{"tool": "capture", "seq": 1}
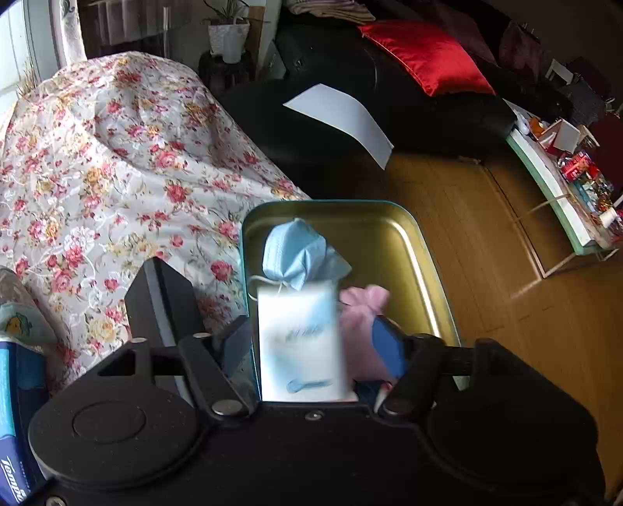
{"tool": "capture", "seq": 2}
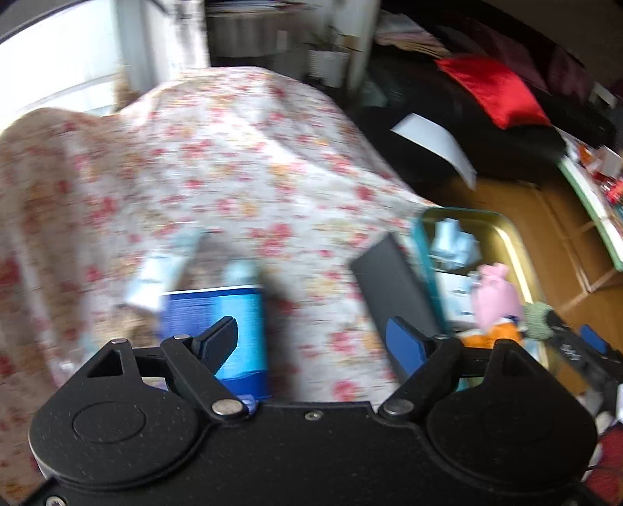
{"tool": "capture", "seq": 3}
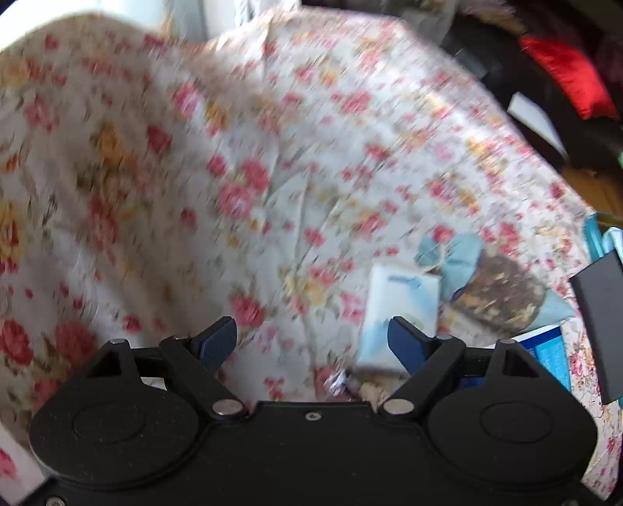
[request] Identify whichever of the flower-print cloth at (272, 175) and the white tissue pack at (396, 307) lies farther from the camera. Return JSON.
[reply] {"result": "flower-print cloth"}
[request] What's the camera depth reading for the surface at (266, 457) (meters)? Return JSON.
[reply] {"result_m": 0.044}
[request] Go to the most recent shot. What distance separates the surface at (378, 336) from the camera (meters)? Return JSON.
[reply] {"result_m": 0.172}
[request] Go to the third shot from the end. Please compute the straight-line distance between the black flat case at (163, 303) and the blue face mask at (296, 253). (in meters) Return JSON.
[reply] {"result_m": 0.119}
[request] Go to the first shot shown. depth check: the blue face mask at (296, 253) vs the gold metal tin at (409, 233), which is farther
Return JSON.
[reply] {"result": "gold metal tin"}
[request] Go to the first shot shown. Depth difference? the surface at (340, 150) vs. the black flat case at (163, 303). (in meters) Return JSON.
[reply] {"result_m": 0.365}
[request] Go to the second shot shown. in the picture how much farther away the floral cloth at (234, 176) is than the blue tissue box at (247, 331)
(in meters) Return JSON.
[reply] {"result_m": 0.175}
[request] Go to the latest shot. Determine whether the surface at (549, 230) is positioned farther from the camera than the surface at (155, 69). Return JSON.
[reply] {"result": true}
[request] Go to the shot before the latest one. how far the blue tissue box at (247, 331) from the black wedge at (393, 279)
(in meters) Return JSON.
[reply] {"result_m": 0.152}
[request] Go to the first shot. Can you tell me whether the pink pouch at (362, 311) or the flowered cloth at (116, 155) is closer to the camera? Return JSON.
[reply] {"result": "pink pouch"}
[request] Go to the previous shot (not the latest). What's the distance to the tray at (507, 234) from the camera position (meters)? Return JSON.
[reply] {"result_m": 0.415}
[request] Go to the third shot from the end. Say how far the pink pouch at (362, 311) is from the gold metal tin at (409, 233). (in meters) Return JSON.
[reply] {"result_m": 0.137}
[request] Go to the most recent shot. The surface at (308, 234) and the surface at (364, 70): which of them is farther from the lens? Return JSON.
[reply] {"result": "surface at (364, 70)"}
